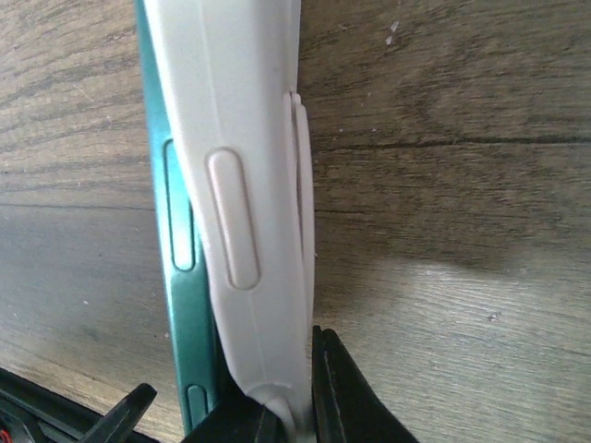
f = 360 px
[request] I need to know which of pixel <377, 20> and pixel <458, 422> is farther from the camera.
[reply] pixel <458, 422>
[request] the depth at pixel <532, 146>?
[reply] 8.5 cm
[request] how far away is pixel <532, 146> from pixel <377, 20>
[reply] 4.9 cm
